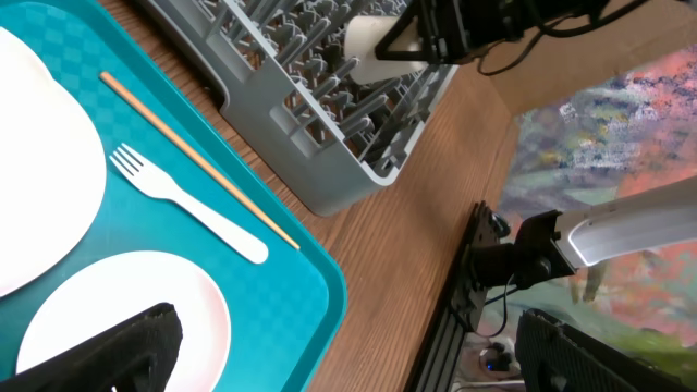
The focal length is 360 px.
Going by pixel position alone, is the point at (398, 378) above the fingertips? No
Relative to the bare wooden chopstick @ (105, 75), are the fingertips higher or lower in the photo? Lower
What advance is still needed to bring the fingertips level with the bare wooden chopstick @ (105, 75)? About 24.4 centimeters
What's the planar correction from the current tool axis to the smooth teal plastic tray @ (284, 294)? 6.6 centimeters to the left and 17.5 centimeters down
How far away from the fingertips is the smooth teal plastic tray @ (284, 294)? About 28.0 centimeters
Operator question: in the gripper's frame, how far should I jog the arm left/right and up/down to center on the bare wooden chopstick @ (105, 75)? 20.9 centimeters to the left and 3.3 centimeters up
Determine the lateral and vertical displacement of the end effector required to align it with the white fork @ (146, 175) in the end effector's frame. 17.2 centimeters to the left and 4.3 centimeters down
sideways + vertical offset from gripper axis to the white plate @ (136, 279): 14.8 centimeters to the left and 8.7 centimeters down
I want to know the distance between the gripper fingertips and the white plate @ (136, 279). About 21.2 centimeters
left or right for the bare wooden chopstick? Left
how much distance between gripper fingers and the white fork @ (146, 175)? About 27.1 centimeters
